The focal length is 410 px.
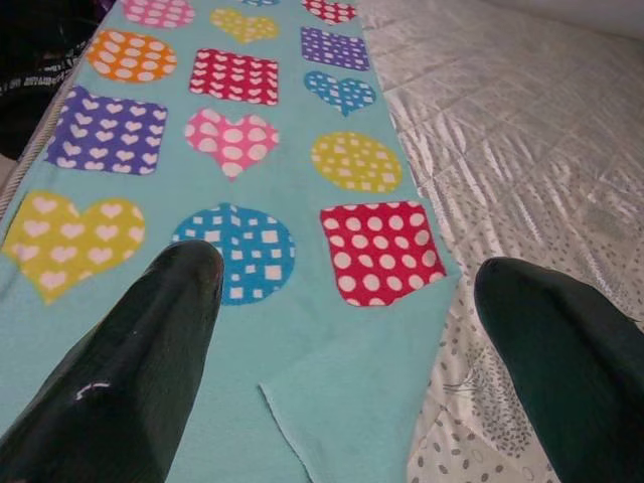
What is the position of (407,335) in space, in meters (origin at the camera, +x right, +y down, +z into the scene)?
(0.079, 0.093, 0.401)

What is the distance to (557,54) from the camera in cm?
112.7

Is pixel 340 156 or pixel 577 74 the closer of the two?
pixel 340 156

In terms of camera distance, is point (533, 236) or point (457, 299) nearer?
point (457, 299)

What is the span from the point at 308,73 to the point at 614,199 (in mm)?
562

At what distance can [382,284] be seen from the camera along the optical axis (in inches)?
17.32

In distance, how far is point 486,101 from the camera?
0.816 meters

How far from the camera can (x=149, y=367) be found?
0.062 m

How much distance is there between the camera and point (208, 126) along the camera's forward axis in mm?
545

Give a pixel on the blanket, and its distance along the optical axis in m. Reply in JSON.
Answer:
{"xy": [332, 403], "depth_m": 0.336}

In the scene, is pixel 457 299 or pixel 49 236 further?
pixel 457 299

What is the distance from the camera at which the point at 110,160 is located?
0.462m

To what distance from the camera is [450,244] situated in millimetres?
515

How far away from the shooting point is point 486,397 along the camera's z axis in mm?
388

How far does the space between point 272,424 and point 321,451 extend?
0.043m

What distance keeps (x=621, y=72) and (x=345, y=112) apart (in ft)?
3.263

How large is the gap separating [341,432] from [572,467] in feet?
0.905

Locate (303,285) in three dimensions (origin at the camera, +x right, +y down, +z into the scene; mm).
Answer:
(-23, 45, 414)
